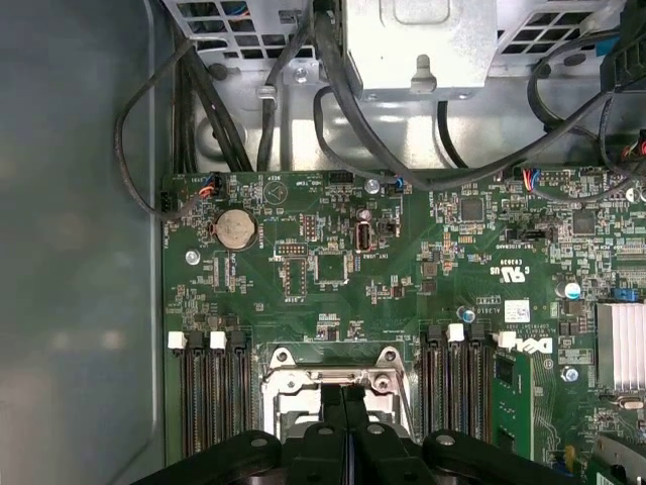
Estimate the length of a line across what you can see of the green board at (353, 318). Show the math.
Physical size ≈ 22.4 cm
Edge pixels: (165, 313), (595, 326)
Size in the image = √((595 − 165)² + (326 − 313)²) = 430 px
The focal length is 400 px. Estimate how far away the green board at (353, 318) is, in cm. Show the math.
Depth = focal length × physical size / size in the image = 400 × 22.4 / 430 = 20.8 cm
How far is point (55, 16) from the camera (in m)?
0.132
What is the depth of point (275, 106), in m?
0.226
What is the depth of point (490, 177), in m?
0.209
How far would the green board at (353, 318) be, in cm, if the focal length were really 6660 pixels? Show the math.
Depth = focal length × physical size / size in the image = 6660 × 22.4 / 430 = 346.9 cm
